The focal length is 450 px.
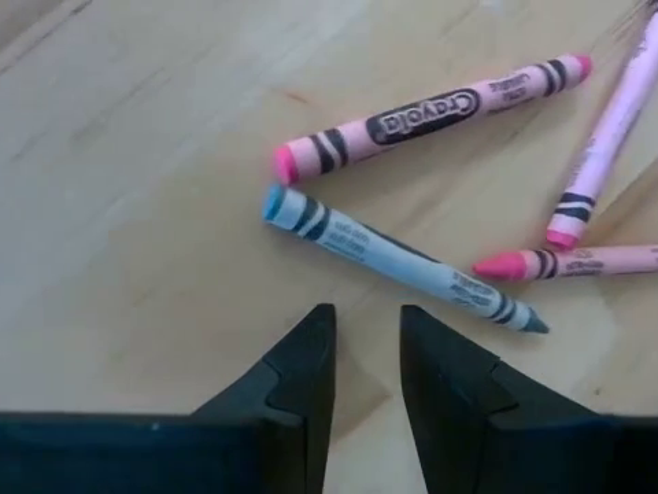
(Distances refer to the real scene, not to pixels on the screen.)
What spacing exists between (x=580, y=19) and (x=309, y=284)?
9.8 cm

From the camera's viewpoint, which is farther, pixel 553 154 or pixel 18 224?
pixel 553 154

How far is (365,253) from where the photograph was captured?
0.102m

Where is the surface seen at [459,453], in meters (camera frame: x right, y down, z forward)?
(0.020, 0.031, 0.067)

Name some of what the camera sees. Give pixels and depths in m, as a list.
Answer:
- grey-blue crayon [403, 261]: 0.106 m

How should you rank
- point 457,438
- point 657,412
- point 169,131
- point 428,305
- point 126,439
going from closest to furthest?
point 126,439 → point 457,438 → point 169,131 → point 428,305 → point 657,412

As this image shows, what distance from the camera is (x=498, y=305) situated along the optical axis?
0.118 metres

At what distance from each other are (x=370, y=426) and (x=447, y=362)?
0.187 ft

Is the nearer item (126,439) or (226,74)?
(126,439)

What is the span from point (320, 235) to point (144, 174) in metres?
0.038

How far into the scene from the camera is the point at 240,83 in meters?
0.091

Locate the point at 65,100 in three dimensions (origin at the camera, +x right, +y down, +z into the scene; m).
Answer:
(-0.048, -0.027, 0.081)

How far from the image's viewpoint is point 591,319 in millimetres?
141

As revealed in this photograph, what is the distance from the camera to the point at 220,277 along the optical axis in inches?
3.86

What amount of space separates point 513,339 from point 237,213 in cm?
9.0

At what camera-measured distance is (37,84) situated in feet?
0.260

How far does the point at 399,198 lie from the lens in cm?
10.8

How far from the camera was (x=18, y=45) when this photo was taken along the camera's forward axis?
0.077m
